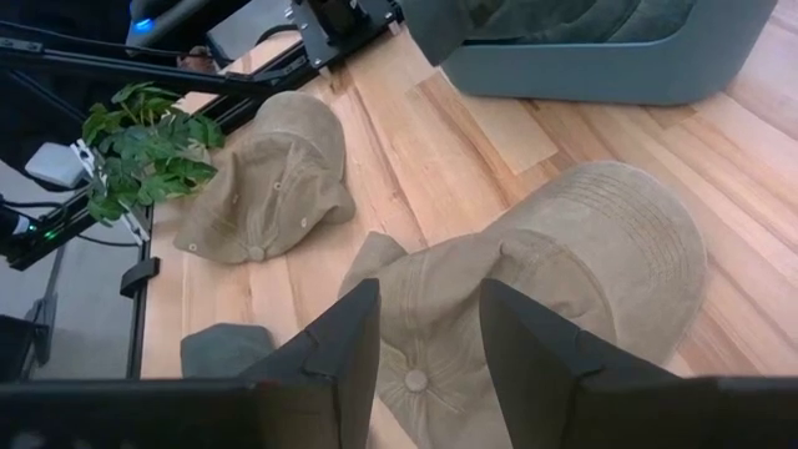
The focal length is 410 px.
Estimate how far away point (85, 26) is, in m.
0.99
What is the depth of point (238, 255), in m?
0.43
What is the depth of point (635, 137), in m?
0.32
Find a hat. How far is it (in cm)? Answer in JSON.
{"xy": [276, 192], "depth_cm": 40.5}
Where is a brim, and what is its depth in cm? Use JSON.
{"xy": [605, 211], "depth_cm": 25.1}
